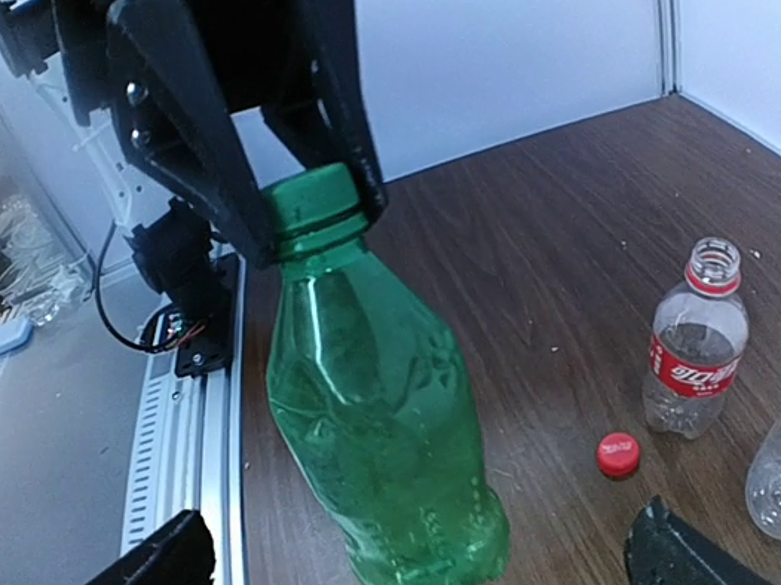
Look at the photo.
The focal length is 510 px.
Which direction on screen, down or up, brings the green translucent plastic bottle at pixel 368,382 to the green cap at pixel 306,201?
up

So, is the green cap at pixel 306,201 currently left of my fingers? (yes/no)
yes

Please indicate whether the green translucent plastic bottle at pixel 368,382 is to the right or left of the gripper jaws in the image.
left

